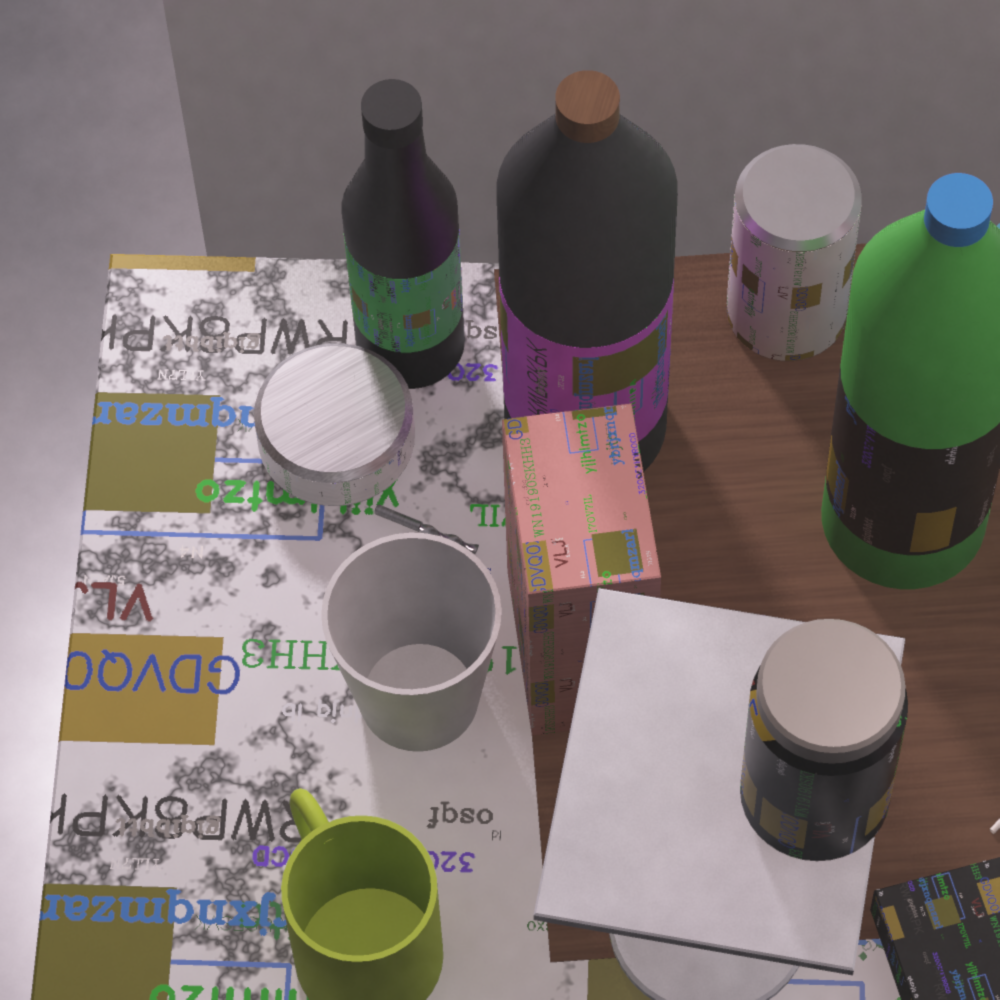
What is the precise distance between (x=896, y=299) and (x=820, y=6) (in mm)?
606

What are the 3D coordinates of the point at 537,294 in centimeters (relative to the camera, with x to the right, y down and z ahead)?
(1.8, -10.0, 173.6)

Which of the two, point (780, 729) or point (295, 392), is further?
point (295, 392)

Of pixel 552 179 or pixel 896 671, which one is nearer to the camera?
pixel 896 671

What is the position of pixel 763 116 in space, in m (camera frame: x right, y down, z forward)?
(0.173, -0.252, 2.337)

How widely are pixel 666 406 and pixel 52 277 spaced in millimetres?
1192

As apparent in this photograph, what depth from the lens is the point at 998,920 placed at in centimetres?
175.7

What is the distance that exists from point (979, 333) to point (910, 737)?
0.27 meters

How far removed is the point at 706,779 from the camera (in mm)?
1620

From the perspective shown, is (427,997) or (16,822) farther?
(16,822)

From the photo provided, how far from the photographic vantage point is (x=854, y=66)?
2.28 metres

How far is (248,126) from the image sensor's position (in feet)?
7.78

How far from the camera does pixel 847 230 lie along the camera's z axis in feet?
6.03

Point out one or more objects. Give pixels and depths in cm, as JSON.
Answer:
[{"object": "mug", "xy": [360, 908], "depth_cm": 179.2}, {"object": "box", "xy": [571, 542], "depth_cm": 170.3}]

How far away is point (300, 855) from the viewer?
171.6cm

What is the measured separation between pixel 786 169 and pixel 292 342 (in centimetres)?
29.4

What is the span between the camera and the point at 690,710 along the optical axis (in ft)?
5.37

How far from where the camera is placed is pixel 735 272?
189.3 centimetres
